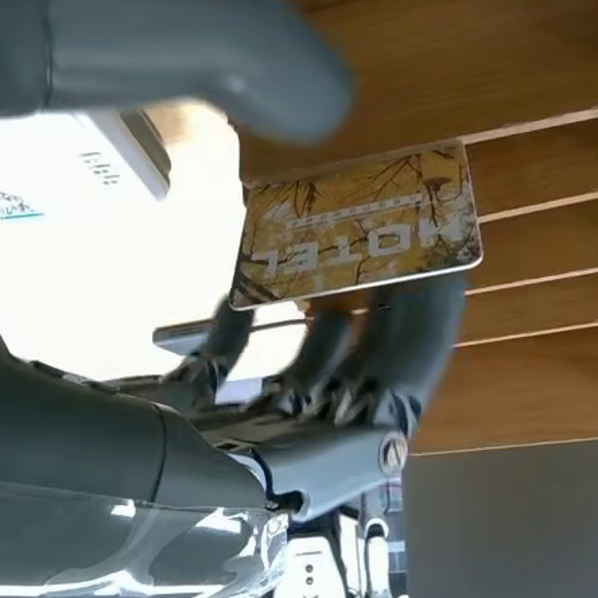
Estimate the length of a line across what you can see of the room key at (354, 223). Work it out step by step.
Physical span ≈ 5.7 cm
Edge pixels: (240, 245), (474, 201)
Span in pixels = sqrt((474 - 240)^2 + (245 - 201)^2) = 238 px
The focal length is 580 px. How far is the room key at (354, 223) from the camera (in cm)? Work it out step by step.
Depth = focal length * physical span / span in pixels = 580 * 5.7 / 238 = 13.9 cm
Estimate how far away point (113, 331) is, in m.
0.506
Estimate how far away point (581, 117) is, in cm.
13.3
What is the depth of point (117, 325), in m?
0.492
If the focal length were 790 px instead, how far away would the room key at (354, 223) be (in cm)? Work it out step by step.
Depth = focal length * physical span / span in pixels = 790 * 5.7 / 238 = 18.9 cm
